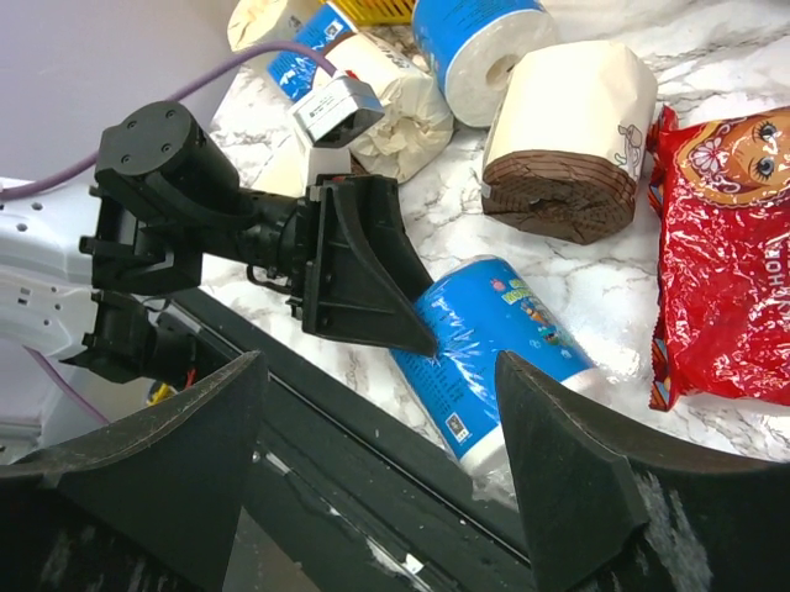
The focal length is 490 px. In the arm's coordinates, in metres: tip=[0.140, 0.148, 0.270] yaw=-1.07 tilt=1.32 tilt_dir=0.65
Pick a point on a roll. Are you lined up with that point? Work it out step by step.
Roll: pixel (563, 157)
Spot straight below the gripper: (576, 444)
Offset right in the picture ≈ 0.043 m, ignoring height (the point only appears left of the landing spot because of the viewpoint)
Offset up in the picture ≈ 0.167 m
Picture right, in the arm's axes = (cos(yaw), sin(yaw)) = (cos(-1.07), sin(-1.07)) = (0.480, -0.877)
Picture up, in the arm's axes = (-sin(yaw), cos(yaw)) = (0.877, 0.480)
Move = offset right * picture right + offset up * picture up = 0.043 * (0.480, -0.877) + 0.167 * (0.877, 0.480) = (0.167, 0.042) m
Goal = tip + move = (0.140, 0.148) + (0.167, 0.042) = (0.307, 0.190) m
Length of the move = sqrt(0.167^2 + 0.042^2) = 0.172 m
Lined up (within 0.02 m)? 0.172 >= 0.02, so no
